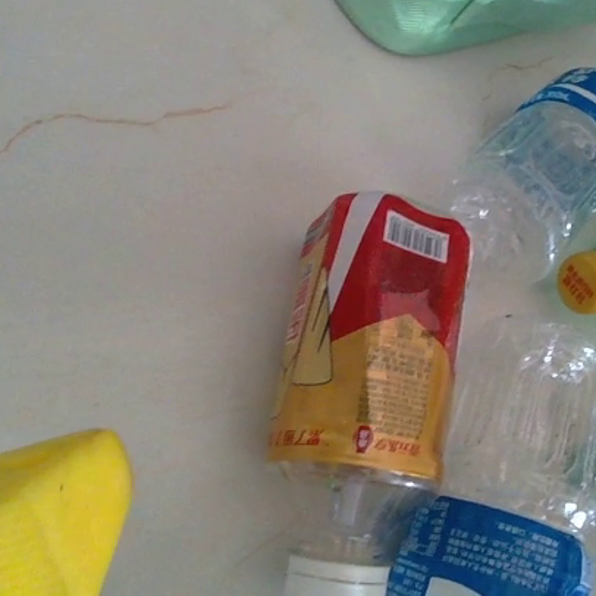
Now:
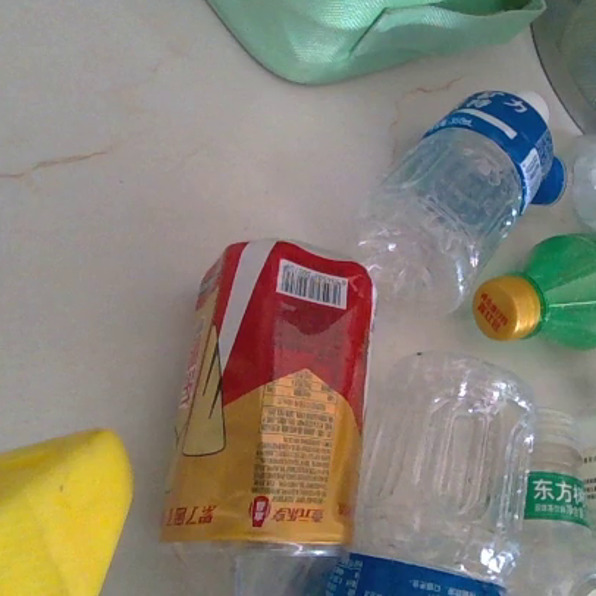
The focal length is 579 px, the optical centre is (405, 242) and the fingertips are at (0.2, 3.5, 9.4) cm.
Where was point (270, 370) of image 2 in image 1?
[376, 312]
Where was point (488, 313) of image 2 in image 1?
[573, 286]
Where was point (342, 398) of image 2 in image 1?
[440, 345]
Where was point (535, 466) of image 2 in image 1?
out of view
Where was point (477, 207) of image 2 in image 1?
[571, 179]
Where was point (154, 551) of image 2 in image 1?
[260, 470]
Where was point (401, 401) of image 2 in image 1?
[490, 358]
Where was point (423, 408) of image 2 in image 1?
[511, 366]
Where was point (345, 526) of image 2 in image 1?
[437, 464]
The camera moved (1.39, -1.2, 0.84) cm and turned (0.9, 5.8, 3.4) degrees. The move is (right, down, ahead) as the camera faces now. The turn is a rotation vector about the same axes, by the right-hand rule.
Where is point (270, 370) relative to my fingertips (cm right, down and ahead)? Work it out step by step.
Match in image 1: (376, 312)
Lens distortion: small
Corrected for the turn = (376, 312) rotated by (-0.9, -5.8, -3.4) degrees = (321, 325)
Disparity in x = 321 - 270 = 51 px
Pixels from centre = 321 - 405 = -84 px
Depth = (focal length * move right - pixels from centre * move ahead) / disparity = (579 * 1.39 - (-84) * 0.84) / 51 = (804.81 - (-70.56)) / 51 = 875.37 / 51 = 17.2 cm
Right of the camera = (x - centre x) * depth / focal length = (270 - 405) * 17.2 / 579 = -4.0 cm
Down from the camera = (y - centre y) * depth / focal length = (370 - 242) * 17.2 / 579 = 3.8 cm
Offset = (right, down, depth) - fingertips = (-4.0, 3.8, 17.2) - (0.2, 3.5, 9.4) = (-4.2, 0.3, 7.8) cm
Is that point where the fingertips would close? no
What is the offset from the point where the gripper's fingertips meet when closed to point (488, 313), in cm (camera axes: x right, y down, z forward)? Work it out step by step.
Match in image 1: (573, 286)
Lens distortion: small
Corrected for the turn = (573, 286) rotated by (-0.9, -5.8, -3.4) degrees = (514, 286)
Disparity in y = 286 - 313 = -27 px
Pixels from centre = 286 - 242 = 44 px
Depth = (focal length * move down - pixels from centre * move ahead) / disparity = (579 * (-1.2) - 44 * 0.84) / (-27) = (-694.8 - 36.96) / (-27) = -731.76 / (-27) = 27.1 cm
Right of the camera = (x - centre x) * depth / focal length = (488 - 405) * 27.1 / 579 = 3.9 cm
Down from the camera = (y - centre y) * depth / focal length = (313 - 242) * 27.1 / 579 = 3.3 cm
Offset = (right, down, depth) - fingertips = (3.9, 3.3, 27.1) - (0.2, 3.5, 9.4) = (3.7, -0.2, 17.7) cm
Is that point where the fingertips would close? no
